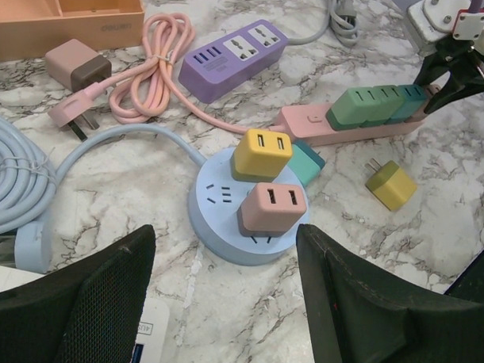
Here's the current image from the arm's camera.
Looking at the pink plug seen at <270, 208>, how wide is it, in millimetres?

54 mm

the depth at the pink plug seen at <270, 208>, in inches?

9.8 in

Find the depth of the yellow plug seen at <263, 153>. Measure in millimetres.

276 mm

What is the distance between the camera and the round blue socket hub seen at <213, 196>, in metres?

0.292 m

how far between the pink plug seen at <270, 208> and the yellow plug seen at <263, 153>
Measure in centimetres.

5.1 cm

